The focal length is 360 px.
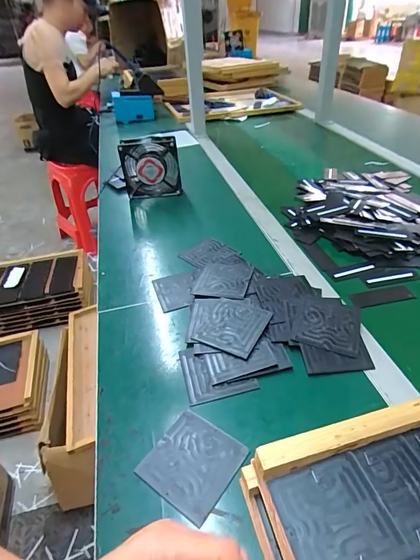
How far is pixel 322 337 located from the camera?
0.435m

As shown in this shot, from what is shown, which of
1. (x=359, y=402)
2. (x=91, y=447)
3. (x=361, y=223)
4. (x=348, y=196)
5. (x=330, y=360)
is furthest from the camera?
(x=91, y=447)

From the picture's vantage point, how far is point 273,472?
29.2 cm

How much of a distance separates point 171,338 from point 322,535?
270 millimetres

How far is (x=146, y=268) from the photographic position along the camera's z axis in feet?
1.942

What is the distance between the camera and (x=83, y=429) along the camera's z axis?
2.881 ft

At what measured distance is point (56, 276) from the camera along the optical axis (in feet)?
5.001

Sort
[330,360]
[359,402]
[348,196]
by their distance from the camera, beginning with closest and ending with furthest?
[359,402] < [330,360] < [348,196]

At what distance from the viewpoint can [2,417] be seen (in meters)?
1.099

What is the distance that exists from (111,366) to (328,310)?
0.286 meters

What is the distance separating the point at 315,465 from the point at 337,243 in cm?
41.5

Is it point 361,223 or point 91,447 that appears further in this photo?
point 91,447

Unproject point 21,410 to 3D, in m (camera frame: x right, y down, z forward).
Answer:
(-0.571, 0.398, 1.103)

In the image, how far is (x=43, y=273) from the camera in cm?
155.1

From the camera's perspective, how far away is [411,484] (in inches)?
11.11

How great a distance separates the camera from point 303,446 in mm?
300

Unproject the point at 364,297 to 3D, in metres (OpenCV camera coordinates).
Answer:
(0.226, 0.026, 0.513)

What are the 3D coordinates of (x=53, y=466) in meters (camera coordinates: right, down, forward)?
(-0.377, 0.452, 0.875)

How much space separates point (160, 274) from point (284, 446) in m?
0.346

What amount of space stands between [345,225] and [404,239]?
3.97 inches

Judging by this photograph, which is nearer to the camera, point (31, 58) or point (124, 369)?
point (124, 369)

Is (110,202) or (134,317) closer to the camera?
(134,317)

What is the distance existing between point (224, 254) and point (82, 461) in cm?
63.9
